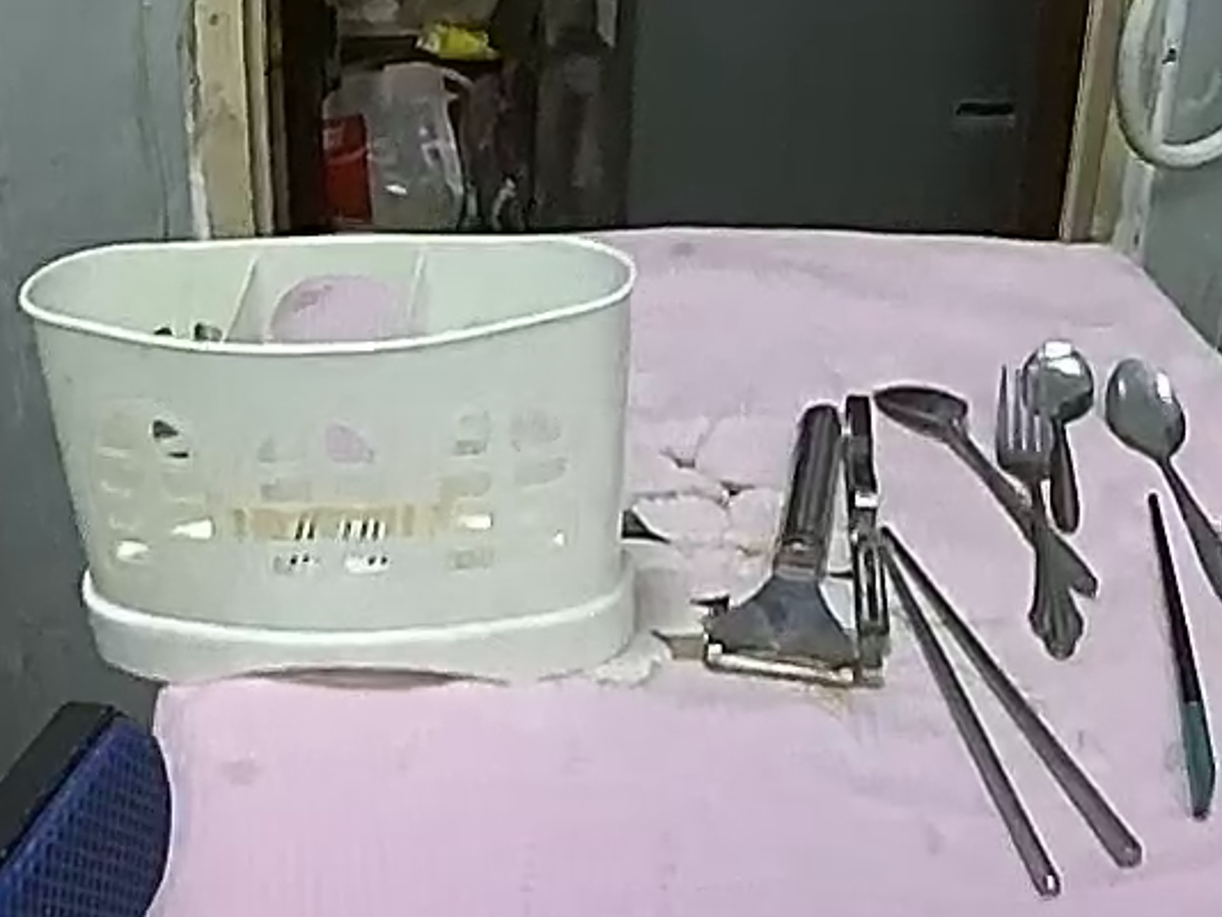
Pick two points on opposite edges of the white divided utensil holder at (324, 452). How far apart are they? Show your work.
Actual size ≈ 13.6 cm
Opposite edges: (326, 240), (329, 666)
Size in the image = √((329 - 326)² + (666 - 240)²) = 426 px
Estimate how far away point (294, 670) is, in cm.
42.5
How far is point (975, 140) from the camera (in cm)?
151.7
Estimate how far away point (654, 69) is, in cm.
137.2
